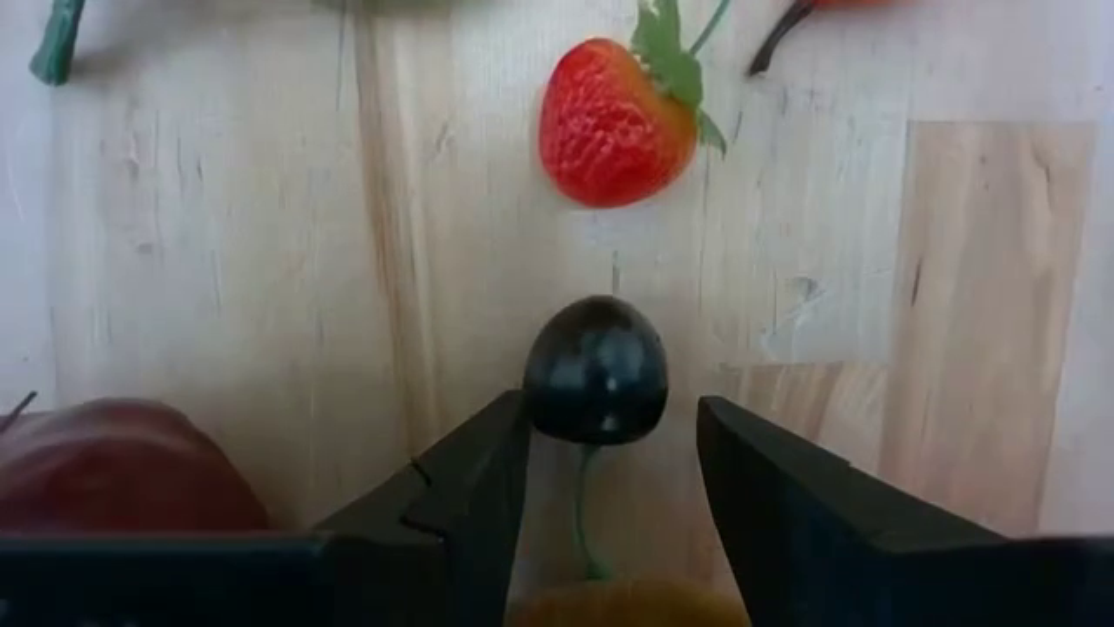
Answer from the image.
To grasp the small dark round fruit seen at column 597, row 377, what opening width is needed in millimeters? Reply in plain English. It's about 24 mm across.
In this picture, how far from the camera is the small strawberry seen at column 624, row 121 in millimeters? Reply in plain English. Roughly 91 mm from the viewpoint.
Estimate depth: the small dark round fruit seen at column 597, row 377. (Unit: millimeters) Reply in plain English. 92 mm from the camera.
